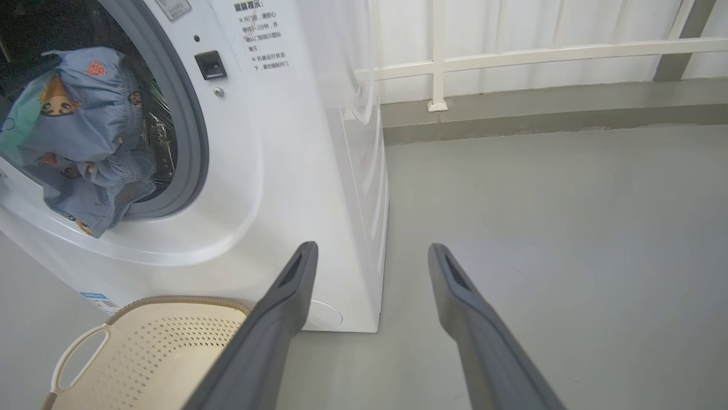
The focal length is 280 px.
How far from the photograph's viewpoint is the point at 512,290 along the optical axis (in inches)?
19.09

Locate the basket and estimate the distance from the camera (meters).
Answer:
(142, 353), 0.462 meters

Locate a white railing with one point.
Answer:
(512, 57)

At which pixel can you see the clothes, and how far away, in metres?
(85, 142), 0.262 metres

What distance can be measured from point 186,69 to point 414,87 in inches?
33.94

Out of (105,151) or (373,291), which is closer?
(105,151)

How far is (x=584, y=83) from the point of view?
95.8 centimetres

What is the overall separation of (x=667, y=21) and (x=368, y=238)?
1162 mm

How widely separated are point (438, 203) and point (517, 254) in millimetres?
221

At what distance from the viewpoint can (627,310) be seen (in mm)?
421

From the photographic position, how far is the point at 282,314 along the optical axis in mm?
69

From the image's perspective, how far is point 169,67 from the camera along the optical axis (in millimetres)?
232

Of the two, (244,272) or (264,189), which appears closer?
(264,189)

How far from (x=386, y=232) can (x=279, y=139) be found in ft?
1.384

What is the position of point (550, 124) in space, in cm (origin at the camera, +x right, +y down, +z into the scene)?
(58.2, -24.5, 85.6)

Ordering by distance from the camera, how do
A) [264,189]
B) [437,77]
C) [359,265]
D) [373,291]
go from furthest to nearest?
[437,77] > [373,291] > [359,265] > [264,189]

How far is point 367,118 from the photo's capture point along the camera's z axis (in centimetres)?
41.5

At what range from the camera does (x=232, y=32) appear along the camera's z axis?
0.195 meters

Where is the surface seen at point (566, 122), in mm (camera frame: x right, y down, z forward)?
(625, -250, 845)

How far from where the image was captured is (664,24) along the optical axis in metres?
0.779
